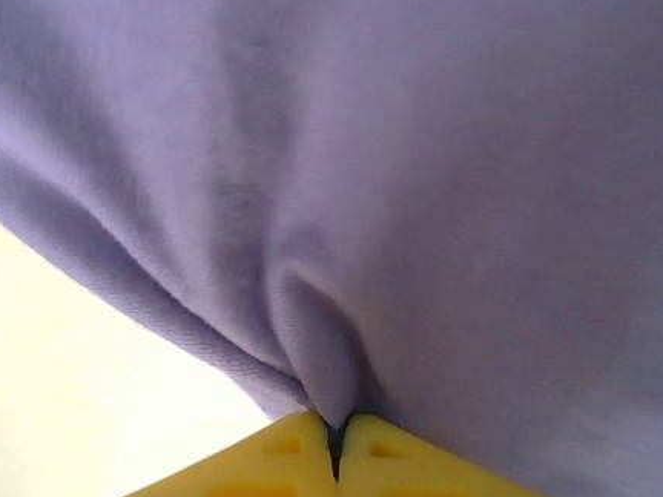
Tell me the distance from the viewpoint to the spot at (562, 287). 78 millimeters or so.
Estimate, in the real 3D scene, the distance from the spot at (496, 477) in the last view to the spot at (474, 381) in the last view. Roughly 18 millimeters.
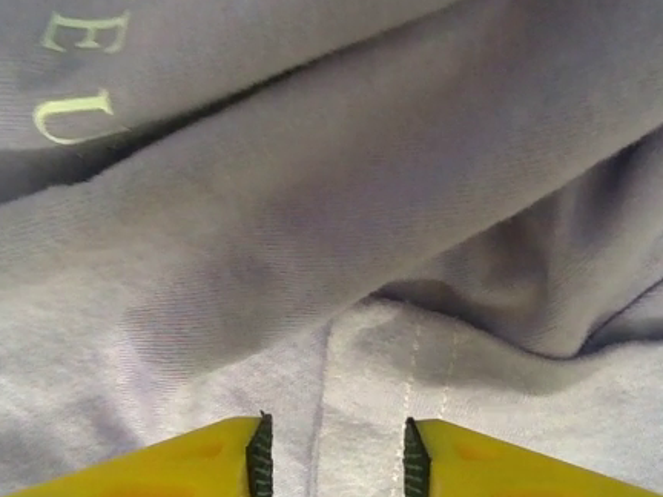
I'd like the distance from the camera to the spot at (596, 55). Depth: 85 millimeters.
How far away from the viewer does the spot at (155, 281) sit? Maybe 101 millimeters.
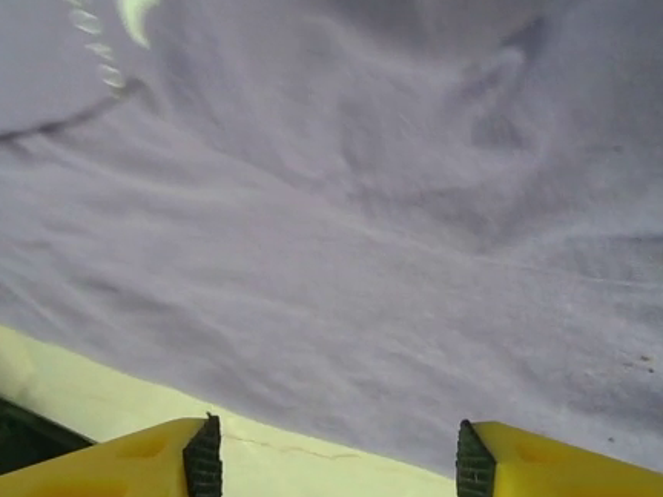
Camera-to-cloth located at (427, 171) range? The cloth located at (427, 171) sits about 150 millimeters away.
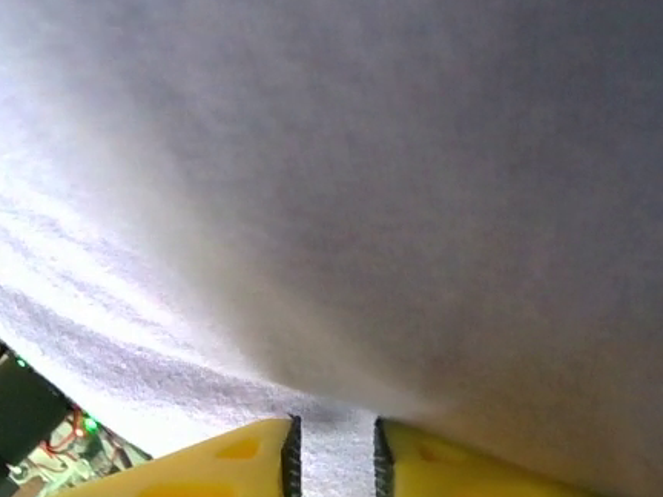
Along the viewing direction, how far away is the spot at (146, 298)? 108 millimeters or so.
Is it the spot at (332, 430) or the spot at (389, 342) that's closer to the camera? That's the spot at (389, 342).
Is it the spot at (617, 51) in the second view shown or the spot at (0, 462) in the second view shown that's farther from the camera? The spot at (0, 462) in the second view shown, by depth.
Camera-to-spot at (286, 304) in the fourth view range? Approximately 87 millimeters.
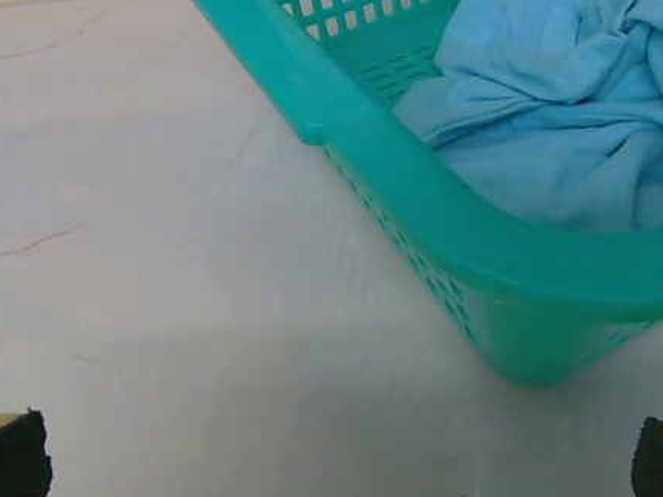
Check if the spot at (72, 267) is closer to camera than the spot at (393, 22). Yes.
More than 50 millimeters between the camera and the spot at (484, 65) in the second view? Yes.
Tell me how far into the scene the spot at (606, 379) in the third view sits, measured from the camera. Depth: 154 millimeters.
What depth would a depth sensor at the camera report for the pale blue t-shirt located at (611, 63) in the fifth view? I'd estimate 216 millimeters.
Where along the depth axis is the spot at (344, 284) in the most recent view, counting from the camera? That's 215 millimeters.
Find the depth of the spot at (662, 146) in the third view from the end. About 116 millimeters.
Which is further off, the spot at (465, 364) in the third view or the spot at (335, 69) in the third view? That would be the spot at (465, 364) in the third view.
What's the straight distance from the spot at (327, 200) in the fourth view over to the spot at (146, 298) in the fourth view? It's about 51 millimeters.
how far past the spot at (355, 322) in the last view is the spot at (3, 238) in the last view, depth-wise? 48 millimeters farther.
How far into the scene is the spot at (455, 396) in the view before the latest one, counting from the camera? Its depth is about 81 millimeters.
